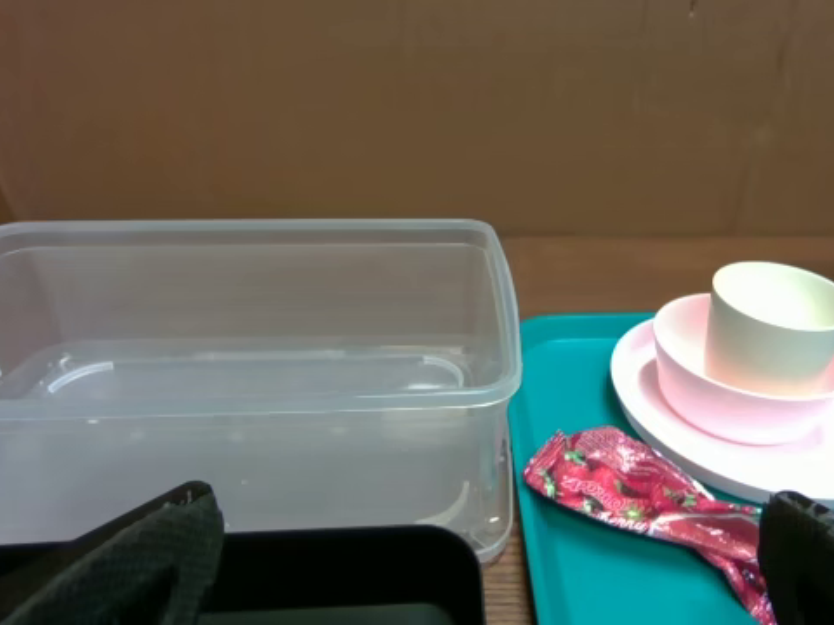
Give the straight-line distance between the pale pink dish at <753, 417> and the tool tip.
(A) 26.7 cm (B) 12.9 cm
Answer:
A
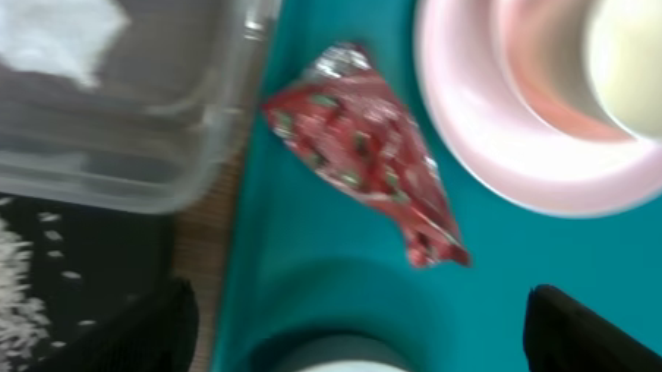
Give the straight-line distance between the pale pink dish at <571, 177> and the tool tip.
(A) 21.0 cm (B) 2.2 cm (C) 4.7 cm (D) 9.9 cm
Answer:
A
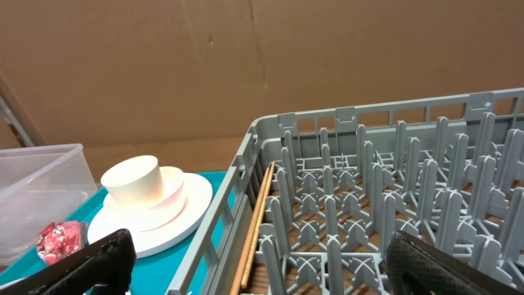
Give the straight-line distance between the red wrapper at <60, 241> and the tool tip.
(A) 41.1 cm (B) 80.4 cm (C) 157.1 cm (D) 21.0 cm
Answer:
A
